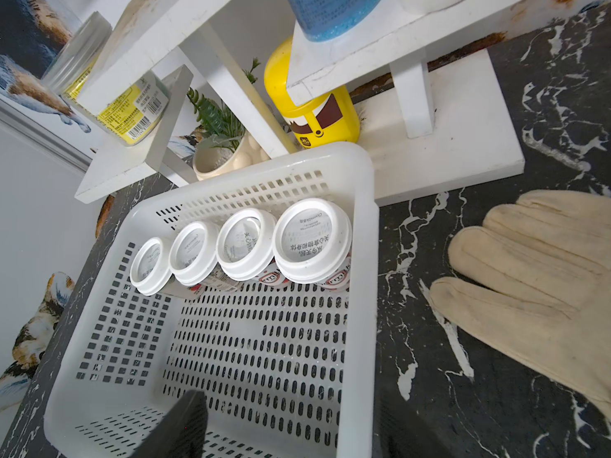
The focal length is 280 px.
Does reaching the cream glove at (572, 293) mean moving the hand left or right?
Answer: Right.
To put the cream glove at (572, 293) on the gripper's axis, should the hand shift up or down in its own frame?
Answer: Down.
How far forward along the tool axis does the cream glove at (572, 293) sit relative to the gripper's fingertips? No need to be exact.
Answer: 0.10 metres.
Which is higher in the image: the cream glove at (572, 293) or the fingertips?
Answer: The cream glove at (572, 293).
